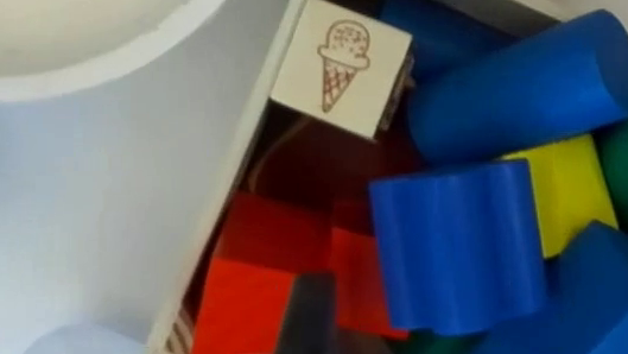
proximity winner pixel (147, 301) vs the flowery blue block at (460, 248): The flowery blue block at (460, 248)
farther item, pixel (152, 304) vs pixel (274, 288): Pixel (152, 304)
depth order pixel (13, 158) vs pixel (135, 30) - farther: Pixel (13, 158)
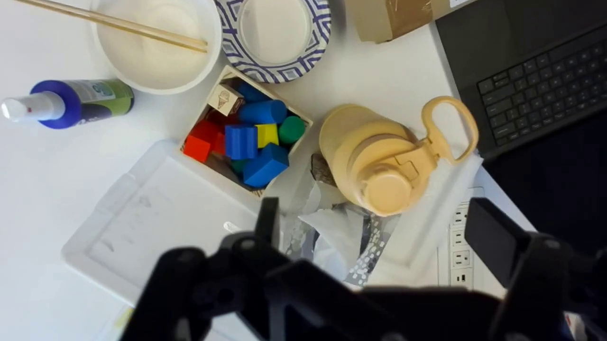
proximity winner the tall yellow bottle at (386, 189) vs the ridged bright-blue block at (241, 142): The tall yellow bottle
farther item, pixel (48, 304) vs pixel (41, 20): Pixel (48, 304)
